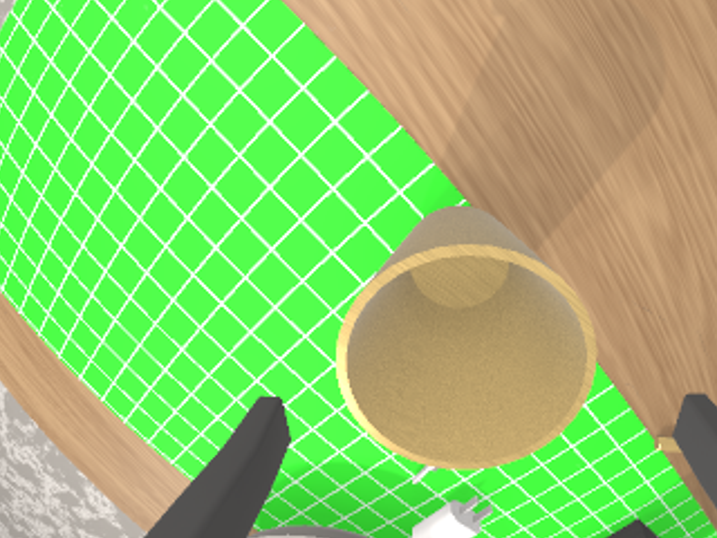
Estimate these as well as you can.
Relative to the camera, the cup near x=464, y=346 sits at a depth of 7.7 inches.
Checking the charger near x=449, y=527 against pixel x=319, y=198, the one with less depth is pixel x=319, y=198.
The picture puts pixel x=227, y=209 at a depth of 9.2 inches.
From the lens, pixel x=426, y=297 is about 8.9 inches away.
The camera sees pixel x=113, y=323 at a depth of 10.6 inches.
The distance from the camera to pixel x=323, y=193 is 8.7 inches.
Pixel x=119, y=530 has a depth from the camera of 61.8 inches.
